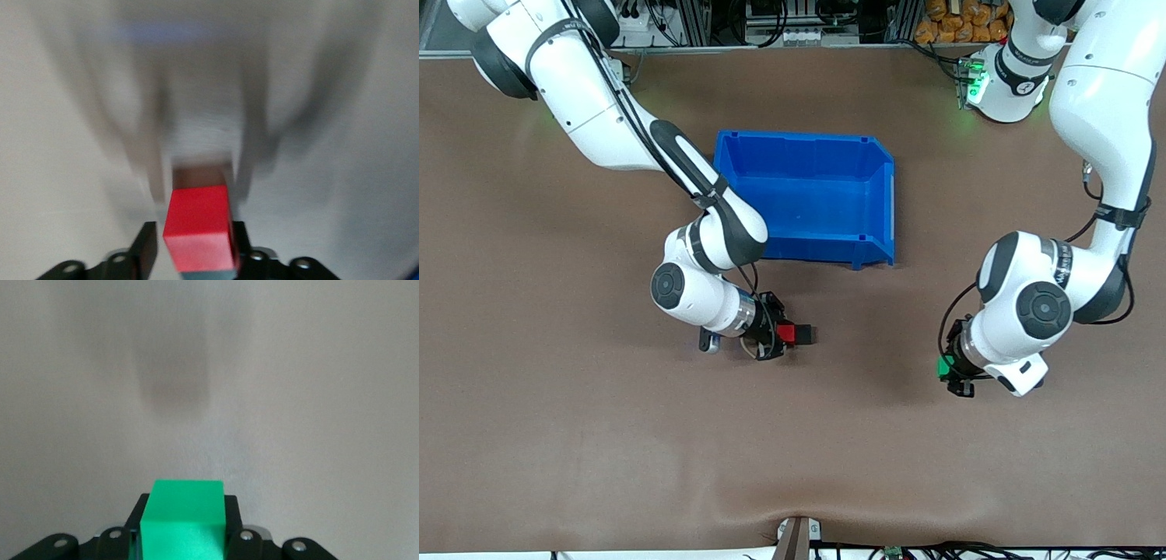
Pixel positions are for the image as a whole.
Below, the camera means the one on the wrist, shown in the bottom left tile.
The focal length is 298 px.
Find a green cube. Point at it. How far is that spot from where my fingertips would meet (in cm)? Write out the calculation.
Where the fingertips would meet: at (188, 524), depth: about 16.4 cm
Green cube: at (184, 542), depth: about 11.4 cm
Forward = object depth - fingertip depth = 11.4 - 16.4 = -5.0 cm
Right of the fingertips: about 0.2 cm
Down from the fingertips: about -1.2 cm
Total distance = sqrt(forward^2 + right^2 + down^2) = sqrt((-5.0)^2 + 0.2^2 + (-1.2)^2) = 5.1 cm
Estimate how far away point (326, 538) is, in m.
0.269
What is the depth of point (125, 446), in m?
0.242
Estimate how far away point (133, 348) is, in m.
0.223
